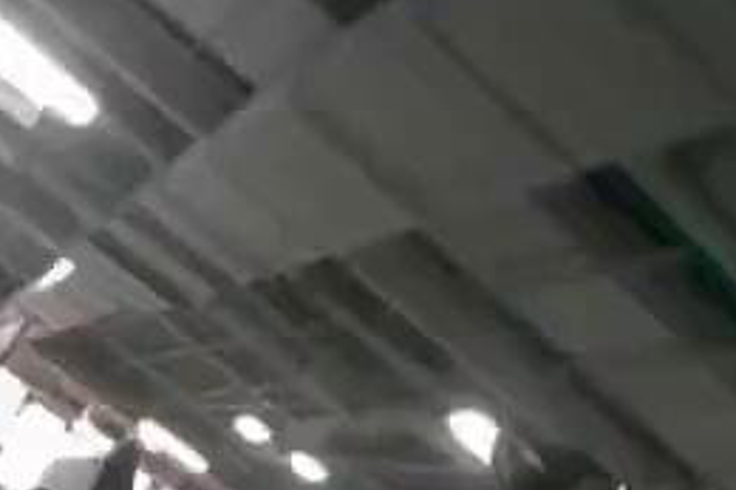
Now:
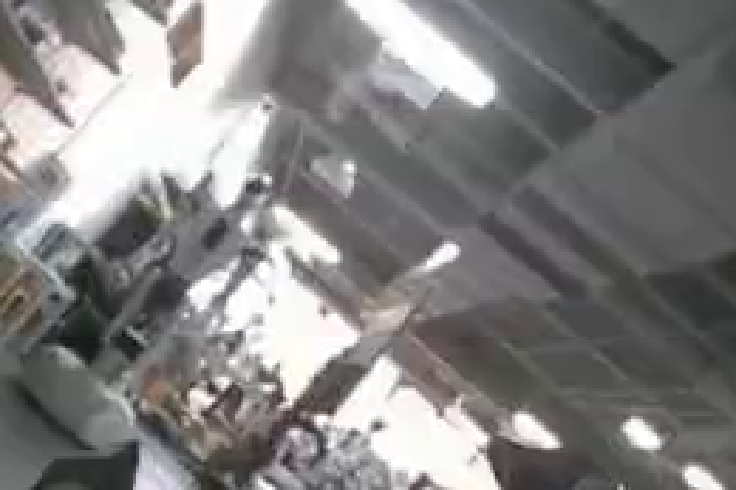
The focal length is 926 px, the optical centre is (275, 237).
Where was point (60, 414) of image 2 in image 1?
out of view
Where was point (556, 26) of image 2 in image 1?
[151, 49]
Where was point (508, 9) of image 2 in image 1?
[104, 31]
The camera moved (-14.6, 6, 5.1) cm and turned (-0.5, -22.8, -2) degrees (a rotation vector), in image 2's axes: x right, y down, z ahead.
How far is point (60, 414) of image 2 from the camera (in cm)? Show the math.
Same point in image 1: out of view, so can't triangulate
Depth: about 400.8 cm
